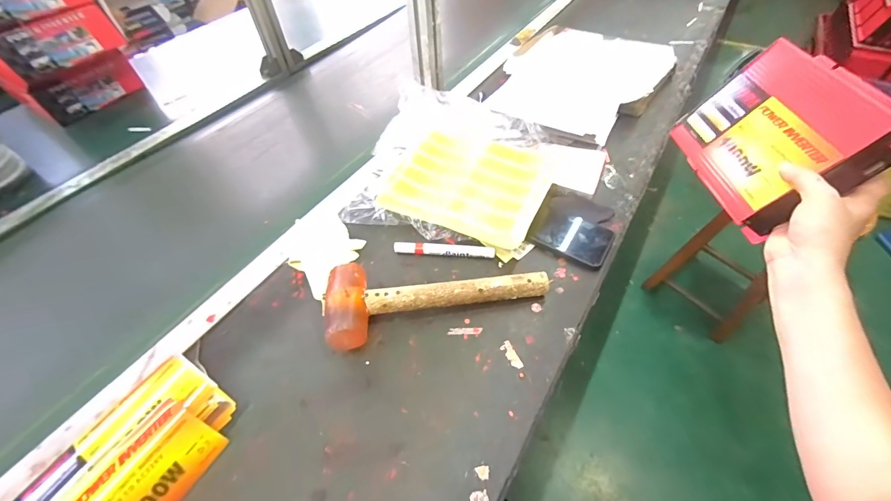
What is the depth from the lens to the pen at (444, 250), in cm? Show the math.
Edge pixels: (393, 246), (494, 253)
Actual size across the view ≈ 14.9 cm
Size in pixels = √((494 − 393)² + (253 − 246)²) = 101 px
Focal length ≈ 380 px
Distance from the camera = focal length × actual size ÷ size in pixels = 380 × 14.9 ÷ 101 = 56.1 cm
